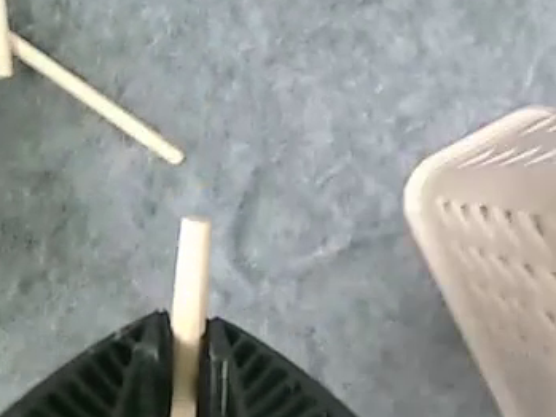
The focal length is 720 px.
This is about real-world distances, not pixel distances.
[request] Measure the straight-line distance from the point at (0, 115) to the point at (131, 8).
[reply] Around 6.4 cm.
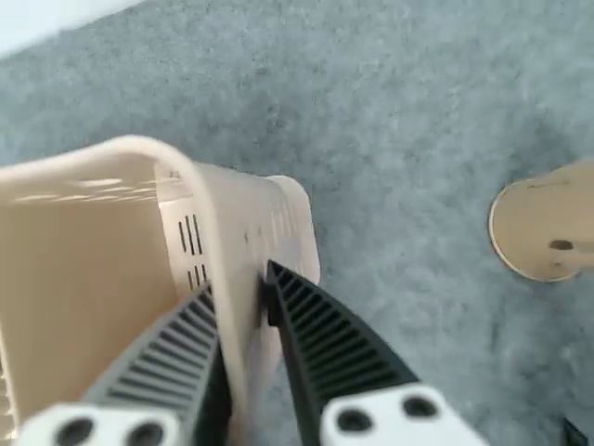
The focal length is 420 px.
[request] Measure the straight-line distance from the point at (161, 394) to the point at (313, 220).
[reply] Around 19.1 cm.
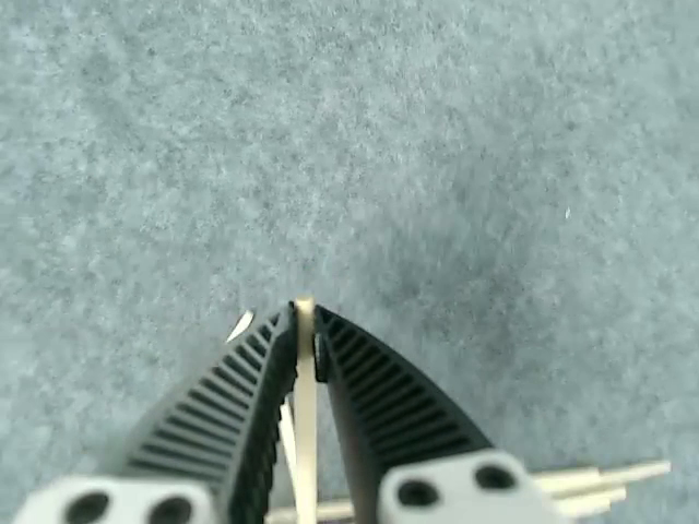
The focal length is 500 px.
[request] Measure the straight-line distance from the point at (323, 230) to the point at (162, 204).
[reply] Around 7.4 cm.
